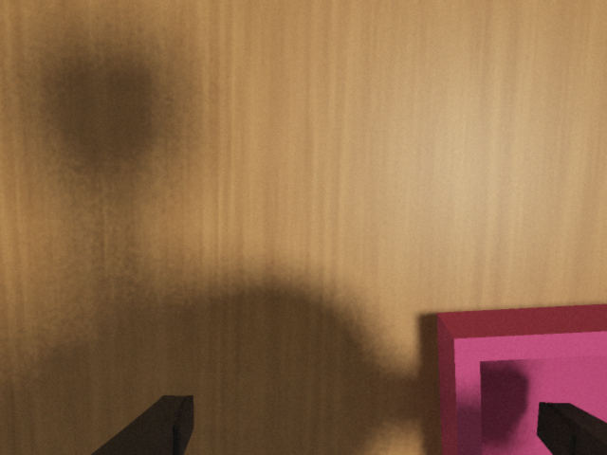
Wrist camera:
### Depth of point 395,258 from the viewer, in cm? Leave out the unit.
15.8

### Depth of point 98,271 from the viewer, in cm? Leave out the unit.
16.1

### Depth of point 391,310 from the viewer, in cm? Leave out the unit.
16.0

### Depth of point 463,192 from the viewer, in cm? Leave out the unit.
15.5

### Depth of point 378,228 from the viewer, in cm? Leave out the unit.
15.7

